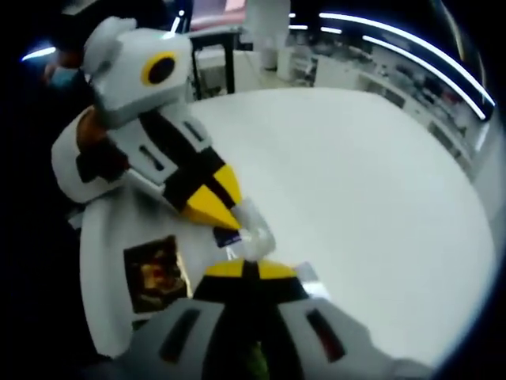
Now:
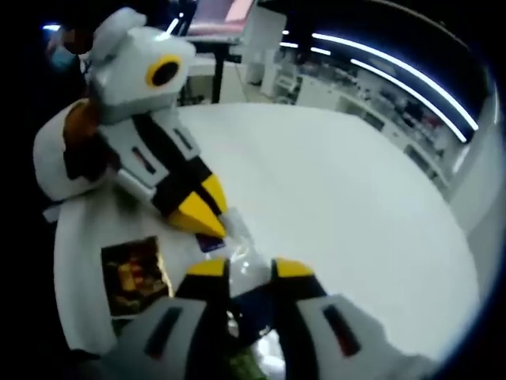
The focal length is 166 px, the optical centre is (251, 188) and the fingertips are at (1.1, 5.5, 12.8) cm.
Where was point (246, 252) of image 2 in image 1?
[264, 245]
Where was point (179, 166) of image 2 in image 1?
[188, 160]
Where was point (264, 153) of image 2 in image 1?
[280, 139]
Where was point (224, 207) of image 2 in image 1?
[239, 199]
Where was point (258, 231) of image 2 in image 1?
[276, 221]
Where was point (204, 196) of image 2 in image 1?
[215, 189]
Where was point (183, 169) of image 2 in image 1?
[193, 162]
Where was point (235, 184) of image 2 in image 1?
[250, 173]
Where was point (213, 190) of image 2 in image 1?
[225, 181]
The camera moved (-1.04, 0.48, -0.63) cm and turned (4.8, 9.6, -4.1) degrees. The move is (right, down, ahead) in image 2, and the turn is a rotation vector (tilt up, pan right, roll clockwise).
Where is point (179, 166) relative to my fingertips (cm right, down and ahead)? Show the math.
In image 1: (188, 160)
Lens distortion: too large to triangulate
Depth by eye ≈ 13.4 cm
Right of the camera ≈ -6.3 cm
Down from the camera ≈ -1.9 cm
From the fingertips = (right, down, depth) − fingertips = (-6.3, -1.9, 13.4) − (1.1, 5.5, 12.8) = (-7.4, -7.4, 0.6) cm
Between the fingers? no
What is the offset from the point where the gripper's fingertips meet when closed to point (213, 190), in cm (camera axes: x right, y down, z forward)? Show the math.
In image 1: (225, 181)
Lens distortion: too large to triangulate
Depth by eye ≈ 14.1 cm
Right of the camera ≈ -3.4 cm
Down from the camera ≈ 0.2 cm
From the fingertips = (right, down, depth) − fingertips = (-3.4, 0.2, 14.1) − (1.1, 5.5, 12.8) = (-4.5, -5.3, 1.3) cm
Between the fingers? no
